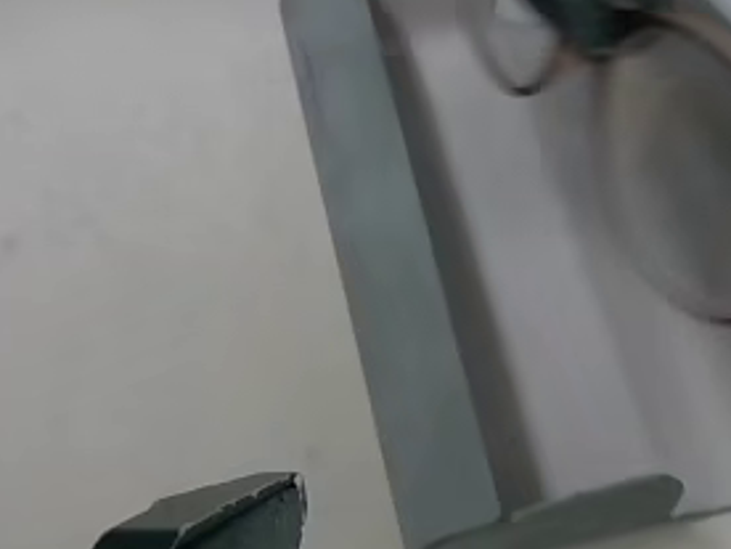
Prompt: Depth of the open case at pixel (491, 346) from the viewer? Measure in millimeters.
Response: Its depth is about 242mm.

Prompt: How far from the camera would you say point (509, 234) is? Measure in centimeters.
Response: About 25.8cm.

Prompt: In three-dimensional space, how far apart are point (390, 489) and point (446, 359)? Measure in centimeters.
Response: 3.0cm

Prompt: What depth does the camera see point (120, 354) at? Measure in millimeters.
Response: 247mm or so.

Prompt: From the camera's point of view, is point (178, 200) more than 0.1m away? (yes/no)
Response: Yes.

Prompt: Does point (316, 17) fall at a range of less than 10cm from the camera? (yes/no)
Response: No.

